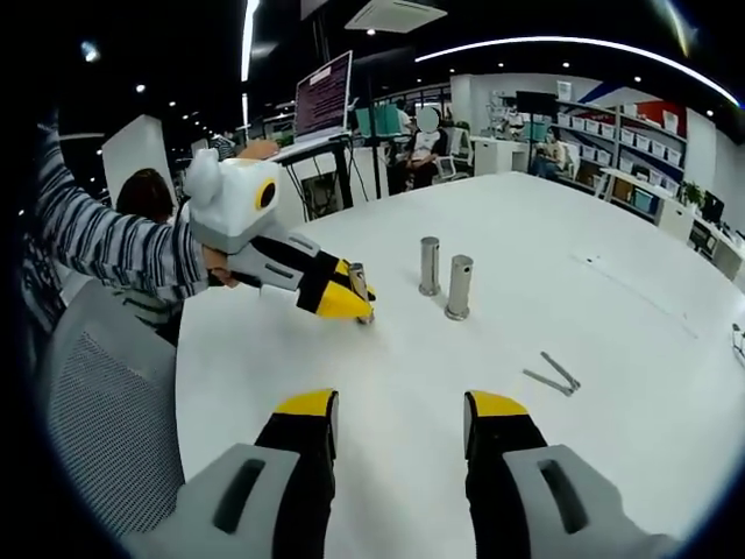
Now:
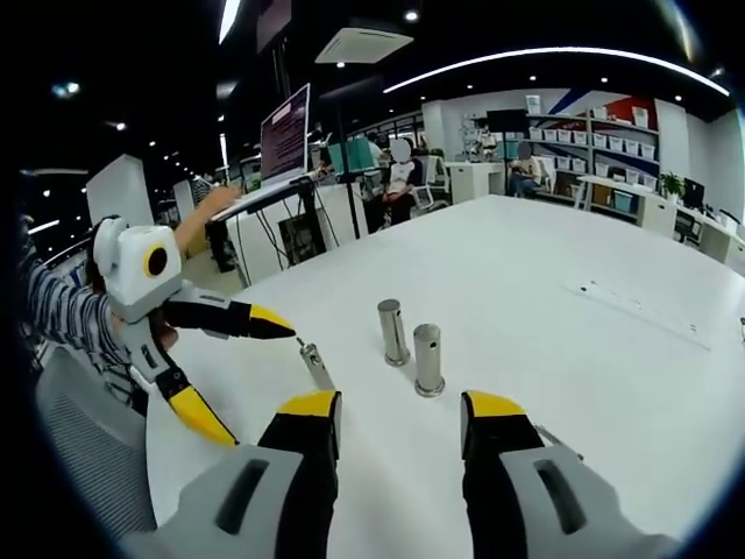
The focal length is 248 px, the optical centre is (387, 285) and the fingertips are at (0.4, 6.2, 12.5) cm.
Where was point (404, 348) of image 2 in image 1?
[436, 281]
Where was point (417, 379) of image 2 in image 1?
[447, 304]
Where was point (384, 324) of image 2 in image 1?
[424, 256]
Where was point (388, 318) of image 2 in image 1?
[428, 251]
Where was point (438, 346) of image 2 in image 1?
[469, 273]
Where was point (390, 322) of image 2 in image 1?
[429, 254]
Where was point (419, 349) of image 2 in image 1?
[454, 274]
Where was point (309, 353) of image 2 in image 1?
[355, 270]
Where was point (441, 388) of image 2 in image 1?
[466, 314]
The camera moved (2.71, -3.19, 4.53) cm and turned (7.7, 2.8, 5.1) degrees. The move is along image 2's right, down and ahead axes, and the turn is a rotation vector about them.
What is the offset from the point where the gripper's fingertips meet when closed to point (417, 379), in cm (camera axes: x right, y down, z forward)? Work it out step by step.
In image 1: (447, 304)
Lens distortion: too large to triangulate
Depth ≈ 20.2 cm
Right of the camera ≈ 2.6 cm
Down from the camera ≈ 8.1 cm
From the fingertips = (right, down, depth) - fingertips = (2.6, 8.1, 20.2) - (0.4, 6.2, 12.5) = (2.2, 1.9, 7.7) cm
If I closed now, would that point be between the fingertips? no
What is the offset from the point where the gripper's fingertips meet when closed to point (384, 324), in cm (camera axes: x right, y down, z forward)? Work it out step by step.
In image 1: (424, 256)
Lens distortion: small
Corrected for the turn = (424, 256) rotated by (-7.7, -2.8, -5.1) degrees = (410, 287)
Parallax in y = 287 - 324 = -37 px
Pixels from centre = 287 - 285 = 2 px
Depth = (focal length · move down - pixels from centre · move ahead) / parallax = (248 · (-3.19) - 2 · 4.53) / (-37) = (-791.12 - 9.06) / (-37) = -800.18 / (-37) = 21.6 cm
Right of the camera = (x - centre x) · depth / focal length = (384 - 387) · 21.6 / 248 = -0.3 cm
Down from the camera = (y - centre y) · depth / focal length = (324 - 285) · 21.6 / 248 = 3.4 cm
From the fingertips = (right, down, depth) - fingertips = (-0.3, 3.4, 21.6) - (0.4, 6.2, 12.5) = (-0.7, -2.8, 9.1) cm
If I closed now, would that point be between the fingertips? no
